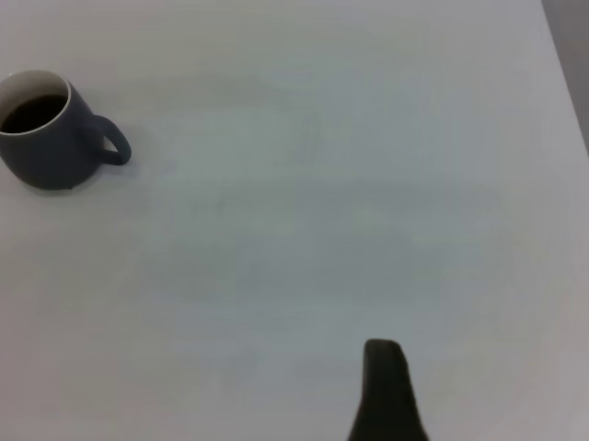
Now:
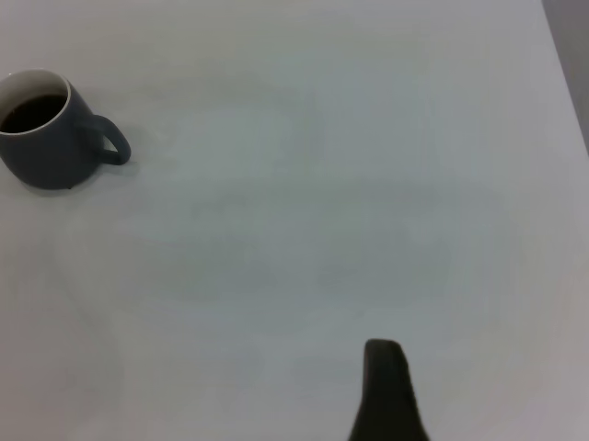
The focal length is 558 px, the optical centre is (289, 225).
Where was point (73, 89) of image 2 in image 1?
[73, 90]
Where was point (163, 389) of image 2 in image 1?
[163, 388]
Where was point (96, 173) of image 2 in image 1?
[96, 173]
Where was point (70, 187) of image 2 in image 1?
[71, 188]
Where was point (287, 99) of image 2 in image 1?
[287, 100]
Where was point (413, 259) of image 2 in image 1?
[412, 259]
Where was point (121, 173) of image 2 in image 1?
[121, 173]
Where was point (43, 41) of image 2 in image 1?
[44, 42]
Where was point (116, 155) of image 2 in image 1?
[116, 155]
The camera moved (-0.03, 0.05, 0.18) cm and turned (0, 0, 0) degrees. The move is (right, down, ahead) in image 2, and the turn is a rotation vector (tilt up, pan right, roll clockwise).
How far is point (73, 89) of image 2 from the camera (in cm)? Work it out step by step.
Same point in image 1: (73, 90)
Lens distortion: small
With the camera's turn undone = (73, 90) rotated by (0, 0, 0) degrees = (73, 90)
Disparity in y = 90 - 89 = 1 px, too small to triangulate
Depth by eye ≈ 50.9 cm
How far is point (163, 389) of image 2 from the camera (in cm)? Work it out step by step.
Same point in image 1: (163, 388)
Lens distortion: small
With the camera's turn undone = (163, 388) rotated by (0, 0, 0) degrees = (163, 388)
Disparity in y = 388 - 389 = -1 px, too small to triangulate
Depth by eye ≈ 46.2 cm
